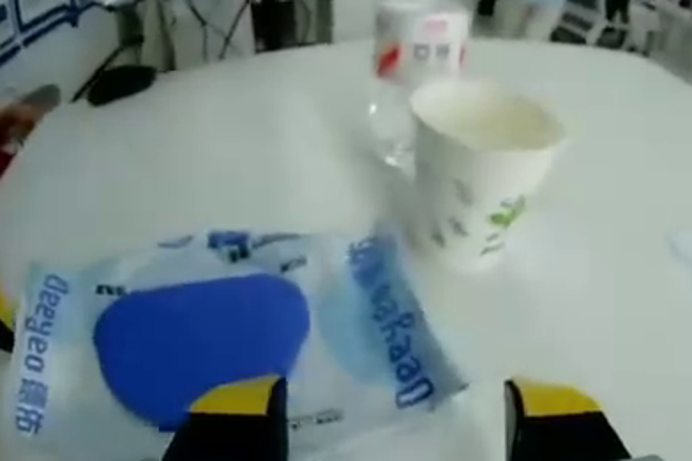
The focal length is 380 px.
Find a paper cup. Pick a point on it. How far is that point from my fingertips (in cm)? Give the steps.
Where the fingertips would meet: pixel (423, 372), depth ~ 12.8 cm
Paper cup: pixel (509, 163), depth ~ 14.4 cm
Forward = object depth - fingertip depth = 14.4 - 12.8 = 1.6 cm
Right of the fingertips ~ 3.5 cm
Down from the fingertips ~ -7.8 cm
Distance = sqrt(forward**2 + right**2 + down**2) = sqrt(1.6**2 + 3.5**2 + (-7.8)**2) = 8.7 cm
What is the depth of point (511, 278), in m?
0.19
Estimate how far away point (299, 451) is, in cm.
11.3
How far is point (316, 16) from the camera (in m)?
1.58
